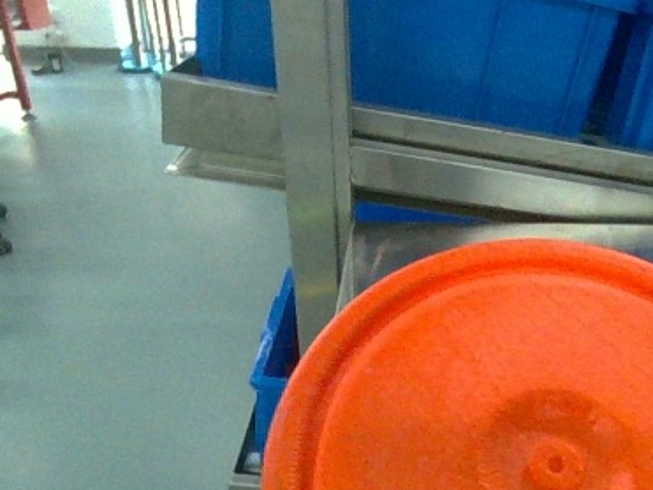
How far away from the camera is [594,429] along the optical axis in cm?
5.9

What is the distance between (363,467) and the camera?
63 millimetres

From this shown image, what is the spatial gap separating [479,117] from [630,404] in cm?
78.7

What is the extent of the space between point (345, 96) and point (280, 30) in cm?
7.9

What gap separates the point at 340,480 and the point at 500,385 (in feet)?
0.056

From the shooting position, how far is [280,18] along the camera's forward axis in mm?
657

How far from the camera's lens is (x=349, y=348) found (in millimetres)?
66

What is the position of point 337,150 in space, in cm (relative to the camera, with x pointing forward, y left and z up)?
(70.4, -1.1, 8.9)

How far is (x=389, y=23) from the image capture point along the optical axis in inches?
30.95

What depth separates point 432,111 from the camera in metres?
0.821

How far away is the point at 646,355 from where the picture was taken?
60mm

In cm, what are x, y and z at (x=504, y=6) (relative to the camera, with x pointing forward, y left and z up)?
(76.4, -18.8, 25.2)

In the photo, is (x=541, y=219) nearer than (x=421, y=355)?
No

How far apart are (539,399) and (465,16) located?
76.8 centimetres

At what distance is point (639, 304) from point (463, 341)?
17 mm

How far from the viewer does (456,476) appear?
62 millimetres

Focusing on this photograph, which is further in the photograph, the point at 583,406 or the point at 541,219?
the point at 541,219

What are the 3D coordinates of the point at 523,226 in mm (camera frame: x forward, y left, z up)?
(699, -196, 19)

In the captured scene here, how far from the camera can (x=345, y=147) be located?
704mm

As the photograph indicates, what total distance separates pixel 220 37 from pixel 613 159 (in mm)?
428

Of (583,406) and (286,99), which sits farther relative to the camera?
(286,99)
